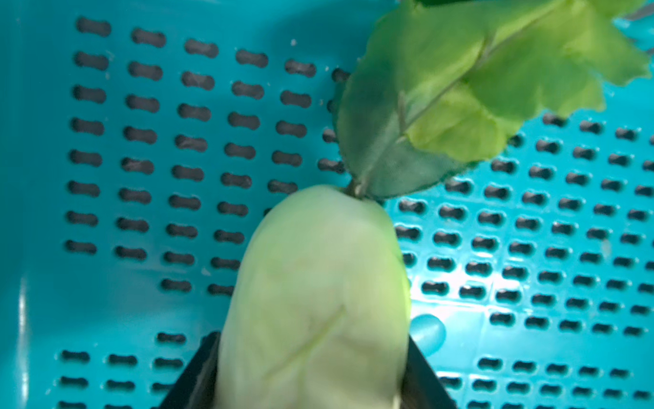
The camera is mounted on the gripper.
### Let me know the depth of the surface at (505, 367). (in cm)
14.2 centimeters

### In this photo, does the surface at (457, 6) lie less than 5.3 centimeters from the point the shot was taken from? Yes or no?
No

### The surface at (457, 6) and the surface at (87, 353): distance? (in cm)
14.9 centimeters

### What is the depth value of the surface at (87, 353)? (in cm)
11.0 centimeters

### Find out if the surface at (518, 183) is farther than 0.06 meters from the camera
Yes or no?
Yes

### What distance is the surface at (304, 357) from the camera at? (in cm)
6.9 centimeters

